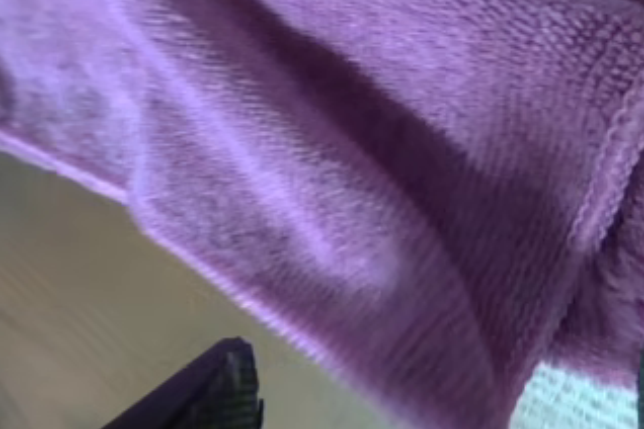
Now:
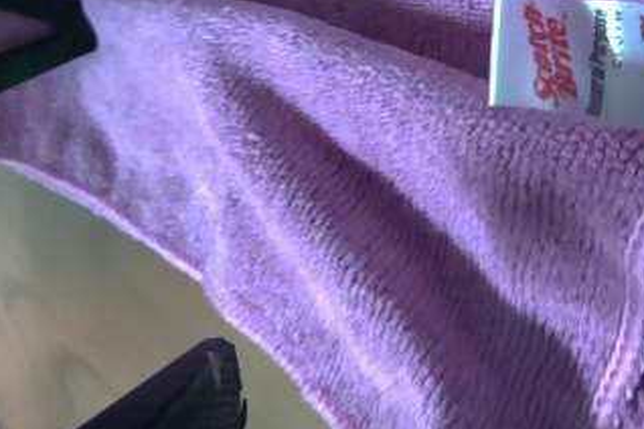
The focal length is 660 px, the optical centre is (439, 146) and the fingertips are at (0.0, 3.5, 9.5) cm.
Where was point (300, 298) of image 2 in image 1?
[236, 198]
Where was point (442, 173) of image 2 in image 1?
[411, 47]
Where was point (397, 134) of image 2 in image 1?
[357, 10]
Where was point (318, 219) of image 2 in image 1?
[266, 104]
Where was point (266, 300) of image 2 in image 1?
[190, 205]
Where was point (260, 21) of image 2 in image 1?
out of view
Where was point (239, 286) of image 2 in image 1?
[159, 193]
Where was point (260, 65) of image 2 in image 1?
out of view
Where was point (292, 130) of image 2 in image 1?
[227, 11]
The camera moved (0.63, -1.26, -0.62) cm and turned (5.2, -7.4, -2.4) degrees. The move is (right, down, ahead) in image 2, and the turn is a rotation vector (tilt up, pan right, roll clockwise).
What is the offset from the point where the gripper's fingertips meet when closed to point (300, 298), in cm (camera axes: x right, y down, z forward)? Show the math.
Match in image 1: (236, 198)
Lens distortion: small
With the camera's turn undone = (236, 198) rotated by (-5.2, 7.4, 2.4) degrees = (321, 250)
Parallax in y = 250 - 298 = -48 px
Pixels from centre = 250 - 146 = 104 px
Depth = (focal length · move down - pixels from centre · move ahead) / parallax = (660 · (-1.26) - 104 · (-0.62)) / (-48) = (-831.6 - (-64.48)) / (-48) = -767.12 / (-48) = 16.0 cm
Right of the camera = (x - centre x) · depth / focal length = (300 - 439) · 16.0 / 660 = -3.4 cm
Down from the camera = (y - centre y) · depth / focal length = (298 - 146) · 16.0 / 660 = 3.7 cm
Offset = (right, down, depth) - fingertips = (-3.4, 3.7, 16.0) - (0.0, 3.5, 9.5) = (-3.4, 0.2, 6.5) cm
Is that point where the fingertips would close? no
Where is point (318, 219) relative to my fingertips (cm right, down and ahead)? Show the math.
Match in image 1: (266, 104)
Lens distortion: small
With the camera's turn undone = (266, 104) rotated by (-5.2, 7.4, 2.4) degrees = (355, 159)
Parallax in y = 159 - 219 = -60 px
Pixels from centre = 159 - 146 = 13 px
Depth = (focal length · move down - pixels from centre · move ahead) / parallax = (660 · (-1.26) - 13 · (-0.62)) / (-60) = (-831.6 - (-8.06)) / (-60) = -823.54 / (-60) = 13.7 cm
Right of the camera = (x - centre x) · depth / focal length = (318 - 439) · 13.7 / 660 = -2.5 cm
Down from the camera = (y - centre y) · depth / focal length = (219 - 146) · 13.7 / 660 = 1.5 cm
Offset = (right, down, depth) - fingertips = (-2.5, 1.5, 13.7) - (0.0, 3.5, 9.5) = (-2.5, -2.0, 4.2) cm
Is that point where the fingertips would close? no
